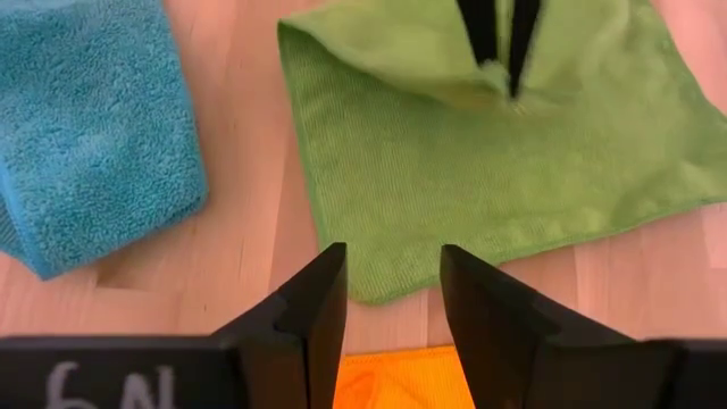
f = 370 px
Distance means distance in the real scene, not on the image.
- the spot at pixel (315, 107) distance from the spot at pixel (349, 339): 142 mm
- lens-to-spot at pixel (712, 260) distance: 233 mm
- distance from camera to the spot at pixel (142, 198): 185 mm
- distant one of the spot at pixel (593, 386), the spot at pixel (349, 339): The spot at pixel (349, 339)
- real distance the spot at pixel (712, 260) to the spot at pixel (593, 386): 273 mm
